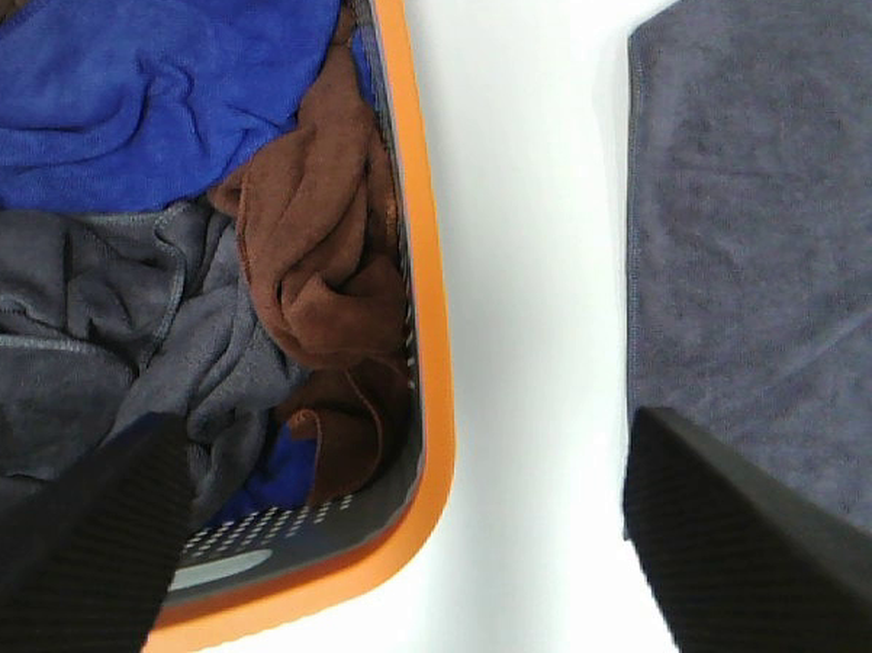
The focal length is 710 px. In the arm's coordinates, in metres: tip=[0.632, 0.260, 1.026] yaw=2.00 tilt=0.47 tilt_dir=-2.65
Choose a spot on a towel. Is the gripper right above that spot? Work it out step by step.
Towel: pixel (750, 264)
Spot straight below the gripper: (407, 399)
Error right in the image ≈ 0.198 m
Error up in the image ≈ 0.070 m
Image right, in the arm's axes = (cos(yaw), sin(yaw)) = (cos(2.00), sin(2.00)) = (-0.416, 0.909)
Image up, in the arm's axes = (-sin(yaw), cos(yaw)) = (-0.909, -0.416)
Move = error right * image right + error up * image up = 0.198 * (-0.416, 0.909) + 0.070 * (-0.909, -0.416) = (-0.146, 0.151) m
Target = tip + move = (0.632, 0.260) + (-0.146, 0.151) = (0.486, 0.411) m
Distance to move = sqrt((-0.146)^2 + 0.151^2) = 0.210 m
Lined up (within 0.02 m)? 0.210 >= 0.02, so no
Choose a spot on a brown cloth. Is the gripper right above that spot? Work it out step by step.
Brown cloth: pixel (312, 202)
Spot straight below the gripper: (407, 399)
Error right in the image ≈ -0.047 m
Error up in the image ≈ 0.087 m
Image right, in the arm's axes = (cos(yaw), sin(yaw)) = (cos(2.00), sin(2.00)) = (-0.416, 0.909)
Image up, in the arm's axes = (-sin(yaw), cos(yaw)) = (-0.909, -0.416)
Move = error right * image right + error up * image up = -0.047 * (-0.416, 0.909) + 0.087 * (-0.909, -0.416) = (-0.060, -0.079) m
Target = tip + move = (0.632, 0.260) + (-0.060, -0.079) = (0.572, 0.181) m
Distance to move = sqrt((-0.060)^2 + (-0.079)^2) = 0.099 m
Lined up (within 0.02 m)? 0.099 >= 0.02, so no
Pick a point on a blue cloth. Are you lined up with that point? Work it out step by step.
Blue cloth: pixel (144, 76)
Spot straight below the gripper: (407, 399)
Error right in the image ≈ -0.140 m
Error up in the image ≈ 0.159 m
Image right, in the arm's axes = (cos(yaw), sin(yaw)) = (cos(2.00), sin(2.00)) = (-0.416, 0.909)
Image up, in the arm's axes = (-sin(yaw), cos(yaw)) = (-0.909, -0.416)
Move = error right * image right + error up * image up = -0.140 * (-0.416, 0.909) + 0.159 * (-0.909, -0.416) = (-0.086, -0.193) m
Target = tip + move = (0.632, 0.260) + (-0.086, -0.193) = (0.546, 0.067) m
Distance to move = sqrt((-0.086)^2 + (-0.193)^2) = 0.211 m
Lined up (within 0.02 m)? 0.211 >= 0.02, so no
